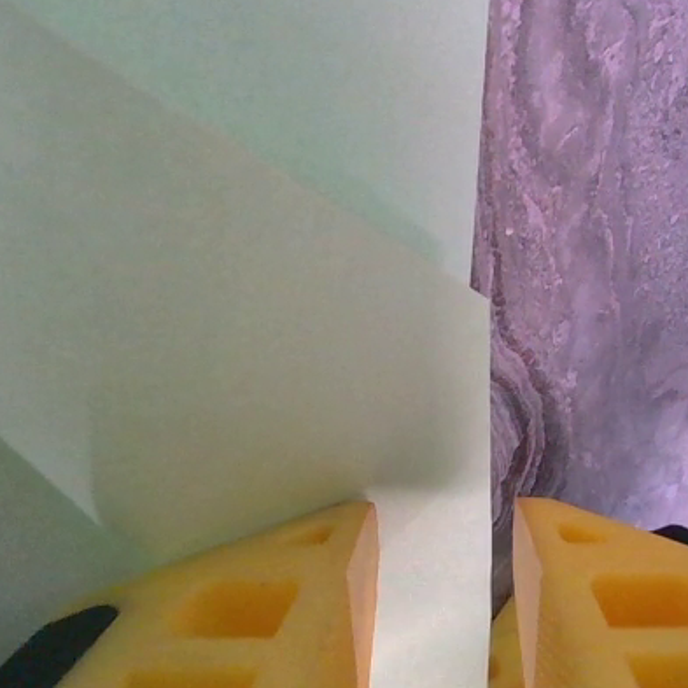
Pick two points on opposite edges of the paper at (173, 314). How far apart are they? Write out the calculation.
True size ≈ 3.6 cm
Endpoints: (62, 490), (267, 168)
Apparent size = √((267 − 62)² + (490 − 168)²) = 382 px
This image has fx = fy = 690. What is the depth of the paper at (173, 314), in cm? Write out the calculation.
Depth = focal length × true size ÷ apparent size = 690 × 3.6 ÷ 382 = 6.5 cm
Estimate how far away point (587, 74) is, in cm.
11.5
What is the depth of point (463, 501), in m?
0.111
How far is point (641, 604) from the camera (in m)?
0.071
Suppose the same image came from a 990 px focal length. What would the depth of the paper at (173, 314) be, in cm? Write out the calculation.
Depth = focal length × true size ÷ apparent size = 990 × 3.6 ÷ 382 = 9.3 cm
